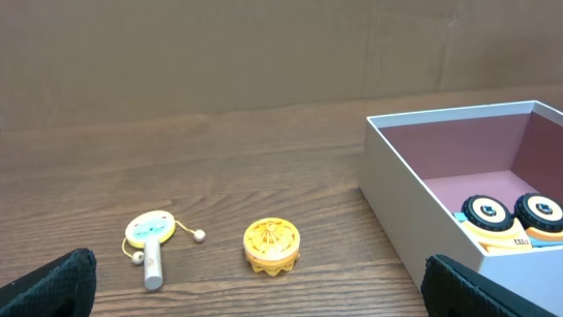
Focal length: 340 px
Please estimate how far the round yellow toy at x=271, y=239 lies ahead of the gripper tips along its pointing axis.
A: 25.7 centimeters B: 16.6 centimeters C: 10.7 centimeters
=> B
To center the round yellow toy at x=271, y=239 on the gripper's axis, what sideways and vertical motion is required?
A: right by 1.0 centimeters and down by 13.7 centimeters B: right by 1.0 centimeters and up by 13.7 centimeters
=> A
